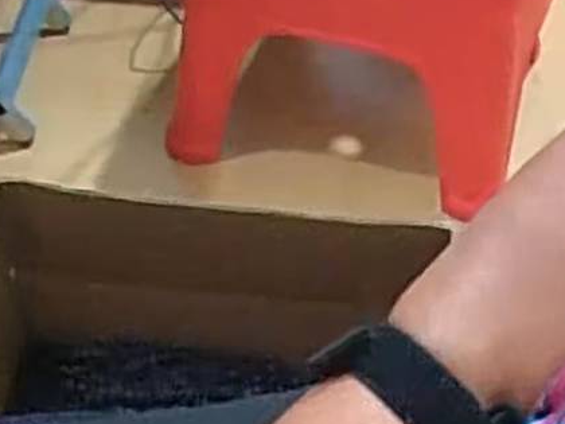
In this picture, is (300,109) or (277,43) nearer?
(277,43)

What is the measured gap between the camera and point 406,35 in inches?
43.08

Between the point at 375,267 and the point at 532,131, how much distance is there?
0.740m

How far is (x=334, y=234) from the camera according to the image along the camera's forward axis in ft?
2.583

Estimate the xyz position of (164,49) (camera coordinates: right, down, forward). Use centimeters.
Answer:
(-15.8, -22.1, 138.9)

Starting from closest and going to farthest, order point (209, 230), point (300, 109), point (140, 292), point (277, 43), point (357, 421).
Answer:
point (357, 421), point (209, 230), point (140, 292), point (277, 43), point (300, 109)

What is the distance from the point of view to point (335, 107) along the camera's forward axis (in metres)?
1.213

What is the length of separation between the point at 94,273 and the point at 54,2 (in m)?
0.611

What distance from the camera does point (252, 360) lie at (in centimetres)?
94.2

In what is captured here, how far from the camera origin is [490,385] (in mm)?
317

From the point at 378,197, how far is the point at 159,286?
43.2cm

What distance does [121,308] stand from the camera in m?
0.910

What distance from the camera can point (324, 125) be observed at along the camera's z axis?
1.240 metres

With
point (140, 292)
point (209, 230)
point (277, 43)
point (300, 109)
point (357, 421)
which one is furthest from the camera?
point (300, 109)

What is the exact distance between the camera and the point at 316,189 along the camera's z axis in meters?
1.237

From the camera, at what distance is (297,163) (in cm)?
126.1

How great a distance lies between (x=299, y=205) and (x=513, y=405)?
0.940 meters

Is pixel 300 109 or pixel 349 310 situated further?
pixel 300 109

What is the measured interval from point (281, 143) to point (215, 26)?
18.4 cm

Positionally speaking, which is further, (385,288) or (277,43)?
(277,43)

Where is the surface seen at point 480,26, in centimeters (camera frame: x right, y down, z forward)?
(22.3, -20.8, 111.7)

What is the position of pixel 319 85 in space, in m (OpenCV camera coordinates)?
(0.043, -0.146, 1.174)

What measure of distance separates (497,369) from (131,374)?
67.5cm
